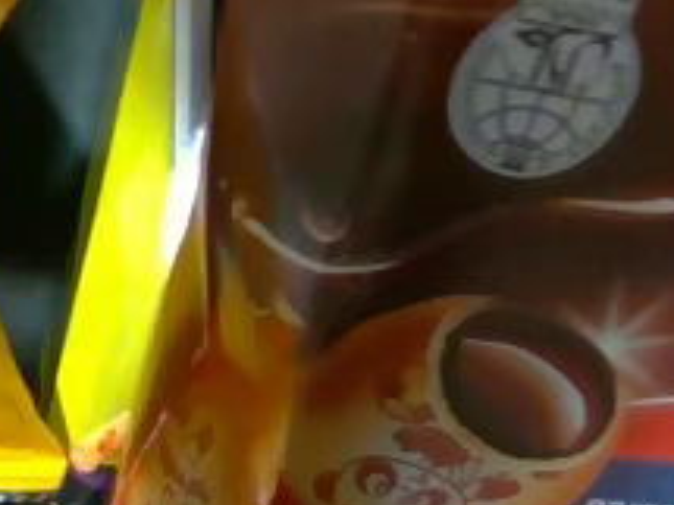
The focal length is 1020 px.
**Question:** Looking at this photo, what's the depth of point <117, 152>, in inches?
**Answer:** About 4.4 inches from the camera.

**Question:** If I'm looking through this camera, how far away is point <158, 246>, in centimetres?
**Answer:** 11.2 centimetres, roughly.

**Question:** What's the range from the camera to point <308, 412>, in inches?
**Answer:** Depth: 3.0 inches.

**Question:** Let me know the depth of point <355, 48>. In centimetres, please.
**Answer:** Looks like 6.6 centimetres.

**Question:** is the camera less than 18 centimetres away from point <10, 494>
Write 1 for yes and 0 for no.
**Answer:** 1

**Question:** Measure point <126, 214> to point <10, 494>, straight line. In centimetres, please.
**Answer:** About 5.1 centimetres.

